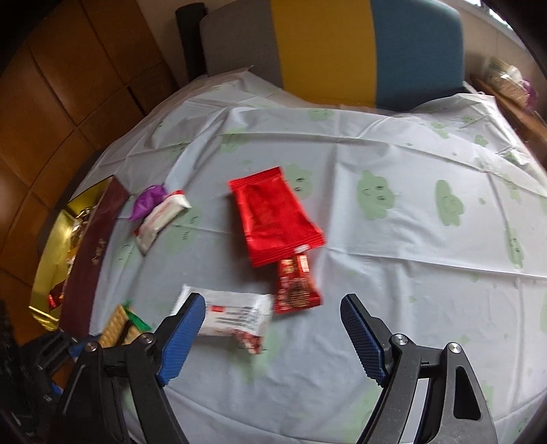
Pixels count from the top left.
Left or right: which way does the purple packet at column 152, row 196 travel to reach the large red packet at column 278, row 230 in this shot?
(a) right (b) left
(a)
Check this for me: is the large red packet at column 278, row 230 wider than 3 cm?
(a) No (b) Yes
(b)
